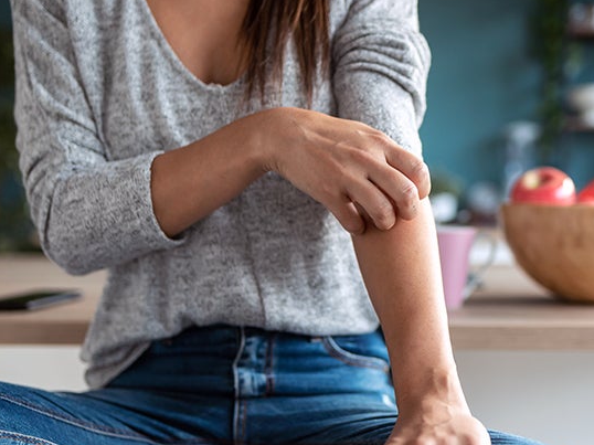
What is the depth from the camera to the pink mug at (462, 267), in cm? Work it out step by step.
Edge pixels: (453, 225), (453, 310)
Real span parallel to the image plane ≈ 11.4 cm
Span in the image = 310 - 225 = 85 px
Focal length ≈ 950 px
Distance = focal length × real span / span in the image = 950 × 11.4 / 85 = 127.4 cm
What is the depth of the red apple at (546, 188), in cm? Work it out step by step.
Edge pixels: (510, 189), (576, 193)
Real span parallel to the image plane ≈ 9.6 cm
Span in the image = √((576 - 510)² + (193 - 189)²) = 66 px
Distance = focal length × real span / span in the image = 950 × 9.6 / 66 = 138.2 cm
